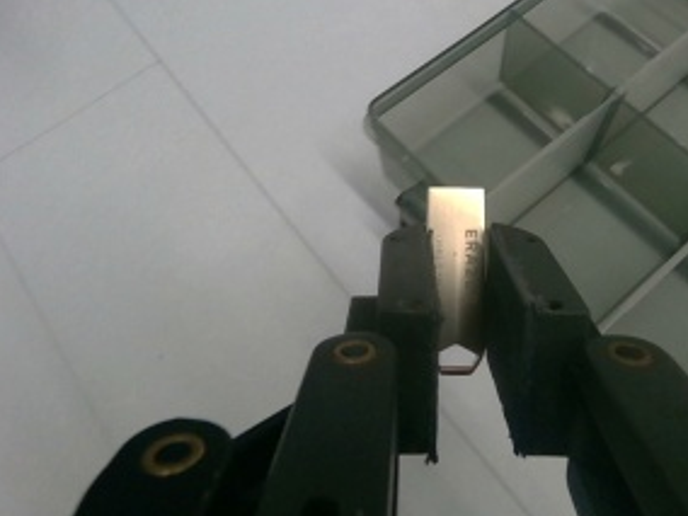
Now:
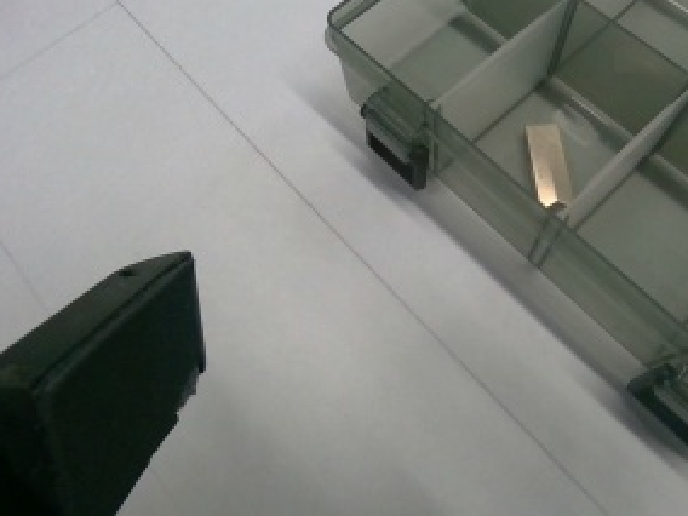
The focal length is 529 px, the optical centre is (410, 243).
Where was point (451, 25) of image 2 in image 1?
[489, 102]
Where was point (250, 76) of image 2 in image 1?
[285, 144]
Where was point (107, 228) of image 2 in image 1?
[138, 295]
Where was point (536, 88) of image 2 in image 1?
[573, 173]
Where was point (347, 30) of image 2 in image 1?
[385, 118]
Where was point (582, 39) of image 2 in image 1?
[622, 136]
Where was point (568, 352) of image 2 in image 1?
hidden
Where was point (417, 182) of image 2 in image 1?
hidden
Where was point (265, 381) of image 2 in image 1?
hidden
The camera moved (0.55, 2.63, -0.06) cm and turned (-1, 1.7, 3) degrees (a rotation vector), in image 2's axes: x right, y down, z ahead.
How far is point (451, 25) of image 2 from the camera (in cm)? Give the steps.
Match in image 1: (489, 102)
Lens distortion: small
With the camera's turn undone = (489, 102) rotated by (1, -1.7, -3) degrees = (466, 89)
Disparity in y = 89 - 25 = 64 px
Pixels from centre = 89 - 243 = -154 px
Depth = (focal length * move down - pixels from centre * move ahead) / disparity = (529 * 2.63 - (-154) * (-0.06)) / 64 = (1391.27 - 9.24) / 64 = 1382.03 / 64 = 21.6 cm
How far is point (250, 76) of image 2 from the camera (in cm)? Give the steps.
Match in image 1: (285, 144)
Lens distortion: small
With the camera's turn undone = (285, 144) rotated by (1, -1.7, -3) degrees = (263, 141)
Disparity in y = 141 - 76 = 65 px
Pixels from centre = 141 - 243 = -102 px
Depth = (focal length * move down - pixels from centre * move ahead) / disparity = (529 * 2.63 - (-102) * (-0.06)) / 65 = (1391.27 - 6.12) / 65 = 1385.15 / 65 = 21.3 cm
